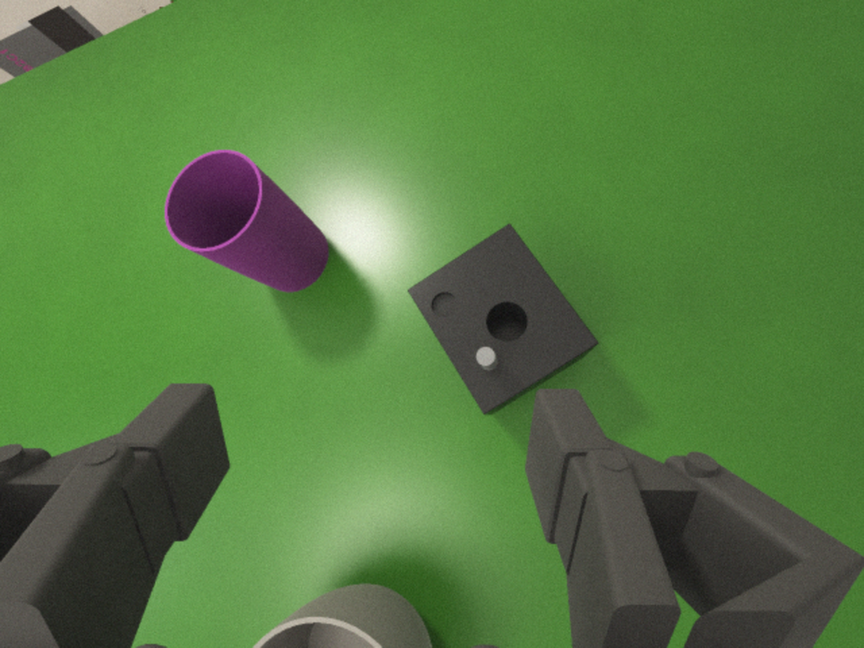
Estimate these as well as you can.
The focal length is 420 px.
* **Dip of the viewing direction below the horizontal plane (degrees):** 73
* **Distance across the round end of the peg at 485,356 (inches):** 0.3
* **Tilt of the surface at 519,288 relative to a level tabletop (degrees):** 0
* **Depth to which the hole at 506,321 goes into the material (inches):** 1.3
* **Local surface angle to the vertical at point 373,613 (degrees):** 2
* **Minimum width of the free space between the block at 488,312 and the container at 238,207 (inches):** 3.4
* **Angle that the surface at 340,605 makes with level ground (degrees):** 88
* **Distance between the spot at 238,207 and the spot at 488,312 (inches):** 7.6
